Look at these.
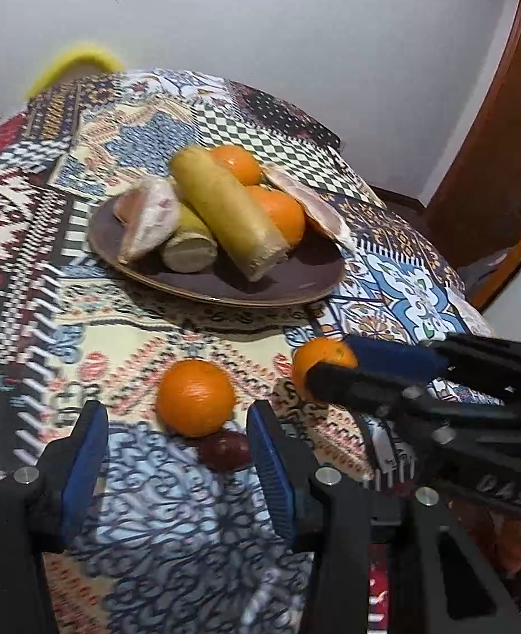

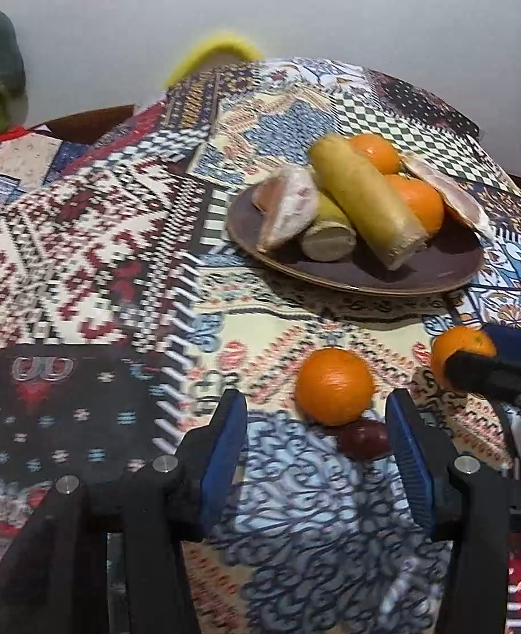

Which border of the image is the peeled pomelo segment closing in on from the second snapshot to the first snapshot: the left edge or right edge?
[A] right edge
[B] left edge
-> [B] left edge
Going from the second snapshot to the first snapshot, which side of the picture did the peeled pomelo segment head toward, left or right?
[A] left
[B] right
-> [A] left
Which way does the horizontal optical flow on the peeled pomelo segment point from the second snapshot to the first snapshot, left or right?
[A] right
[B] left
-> [B] left
